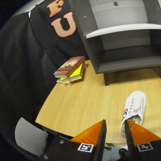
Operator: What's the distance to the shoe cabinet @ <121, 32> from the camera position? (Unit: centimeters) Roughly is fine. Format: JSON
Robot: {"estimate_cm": 49}
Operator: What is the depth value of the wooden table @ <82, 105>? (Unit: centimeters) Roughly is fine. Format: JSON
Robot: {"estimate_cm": 48}
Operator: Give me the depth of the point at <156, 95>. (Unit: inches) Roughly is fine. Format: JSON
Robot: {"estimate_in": 12}
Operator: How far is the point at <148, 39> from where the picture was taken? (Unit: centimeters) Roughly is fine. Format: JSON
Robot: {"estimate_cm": 43}
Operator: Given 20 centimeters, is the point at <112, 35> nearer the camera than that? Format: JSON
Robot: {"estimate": false}
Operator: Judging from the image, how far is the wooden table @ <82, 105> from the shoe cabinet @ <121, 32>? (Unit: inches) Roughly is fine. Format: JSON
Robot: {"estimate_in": 23}
